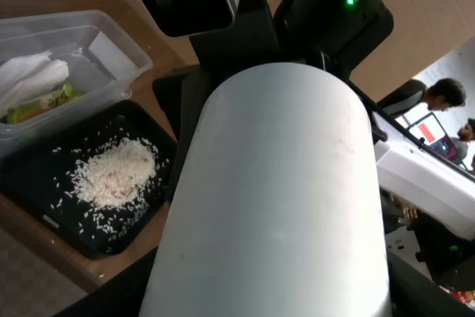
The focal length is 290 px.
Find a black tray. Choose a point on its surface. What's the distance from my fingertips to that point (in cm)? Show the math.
Where the fingertips would meet: pixel (273, 260), depth ≈ 9.5 cm
Black tray: pixel (31, 167), depth ≈ 39.9 cm
Ahead = object depth − fingertip depth = 39.9 − 9.5 = 30.4 cm
Right of the fingertips ≈ -34.5 cm
Down from the fingertips ≈ -2.1 cm
Total distance = √(ahead² + right² + down²) = √(30.4² + (-34.5)² + (-2.1)²) = 46.0 cm
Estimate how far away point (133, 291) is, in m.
0.067
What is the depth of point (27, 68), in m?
0.449
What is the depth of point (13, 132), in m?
0.320
